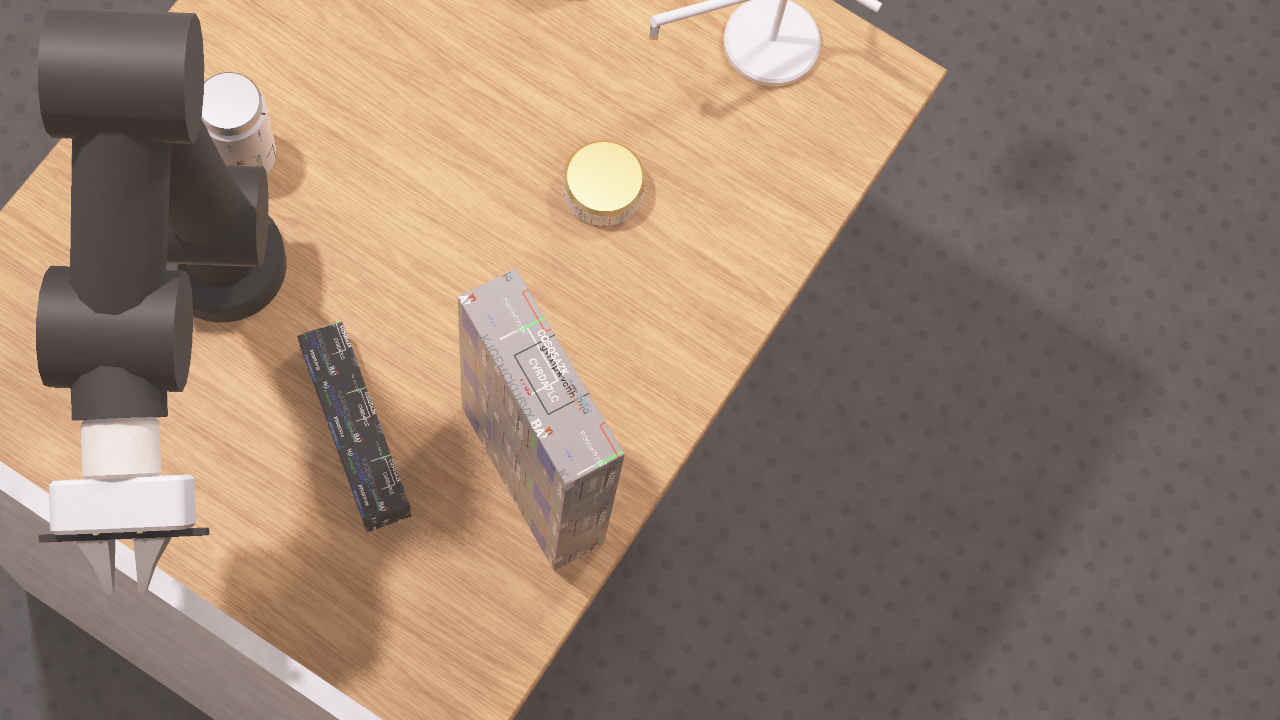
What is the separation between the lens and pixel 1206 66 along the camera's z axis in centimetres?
325.0

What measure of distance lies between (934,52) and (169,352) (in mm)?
1909

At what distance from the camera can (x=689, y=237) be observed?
2.126 meters

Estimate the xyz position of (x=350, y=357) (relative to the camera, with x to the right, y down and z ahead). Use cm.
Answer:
(-28.4, -0.2, 201.5)

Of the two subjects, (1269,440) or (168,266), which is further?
(1269,440)

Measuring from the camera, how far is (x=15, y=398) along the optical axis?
2021mm

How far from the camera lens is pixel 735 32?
7.186 ft

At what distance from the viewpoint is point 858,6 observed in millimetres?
3240

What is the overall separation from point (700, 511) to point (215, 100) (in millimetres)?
1183

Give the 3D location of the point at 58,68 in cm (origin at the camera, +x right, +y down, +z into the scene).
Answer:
(-41.5, -20.8, 146.7)

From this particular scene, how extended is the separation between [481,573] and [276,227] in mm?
406

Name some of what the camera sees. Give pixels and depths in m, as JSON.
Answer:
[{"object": "can", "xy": [603, 183], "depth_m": 2.101}]

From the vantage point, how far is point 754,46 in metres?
2.187

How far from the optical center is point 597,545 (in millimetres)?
2005

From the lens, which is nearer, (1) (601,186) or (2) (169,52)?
(2) (169,52)

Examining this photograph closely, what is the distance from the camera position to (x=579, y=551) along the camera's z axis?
6.510ft

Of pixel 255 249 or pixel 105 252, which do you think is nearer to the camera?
pixel 105 252

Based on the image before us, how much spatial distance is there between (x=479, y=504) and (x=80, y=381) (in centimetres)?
53.3
